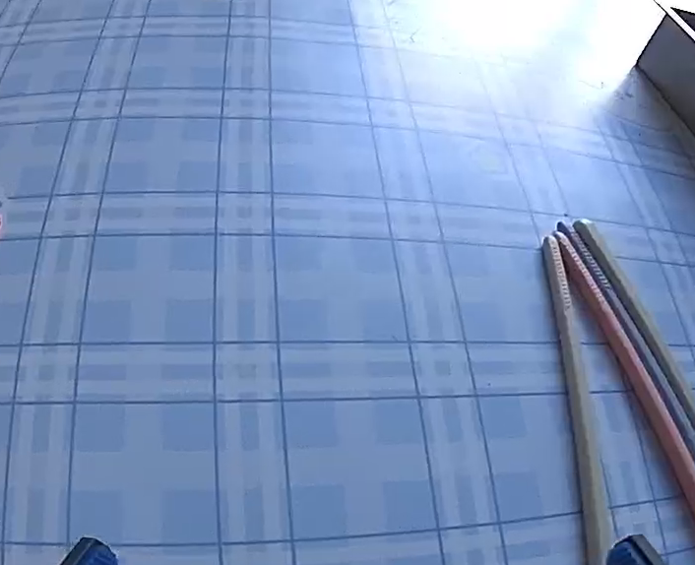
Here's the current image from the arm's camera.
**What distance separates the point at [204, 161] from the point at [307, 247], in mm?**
45 millimetres.

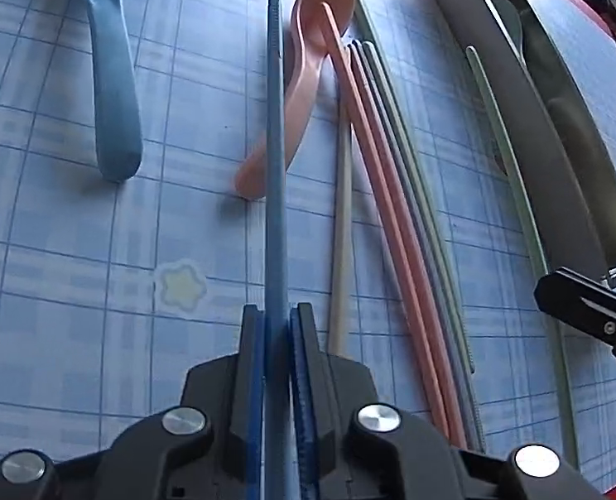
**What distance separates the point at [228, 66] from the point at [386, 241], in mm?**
107 millimetres.

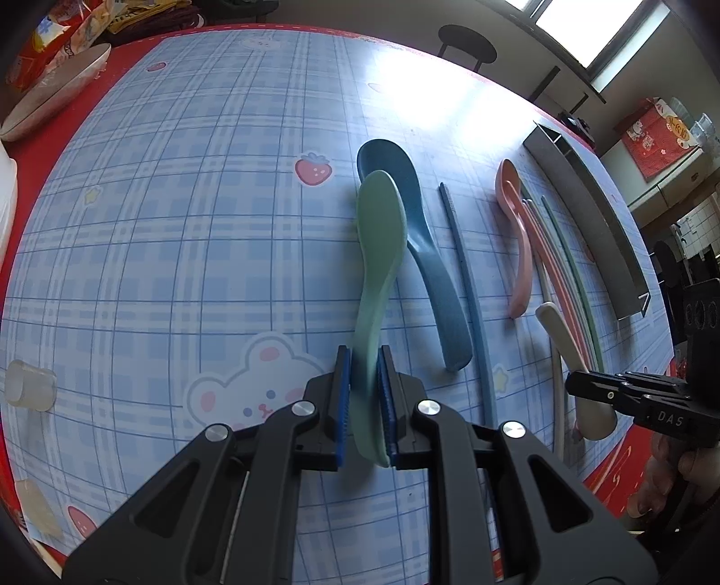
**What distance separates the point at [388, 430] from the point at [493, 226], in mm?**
183 millimetres.

